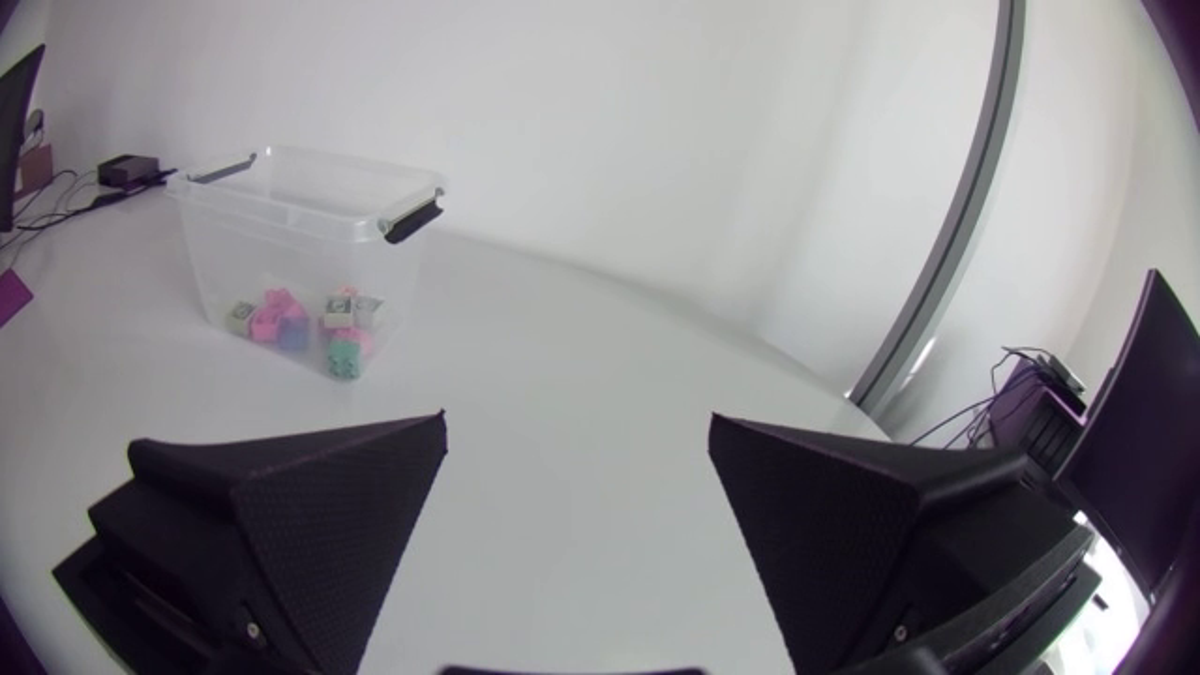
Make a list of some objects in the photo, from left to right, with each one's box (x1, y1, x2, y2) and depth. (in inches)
clear plastic box: [167, 146, 444, 381]; 11.3 in
pink toy block: [249, 306, 281, 343]; 13.6 in
blue toy block: [278, 317, 309, 351]; 13.5 in
teal toy block: [328, 338, 362, 379]; 13.9 in

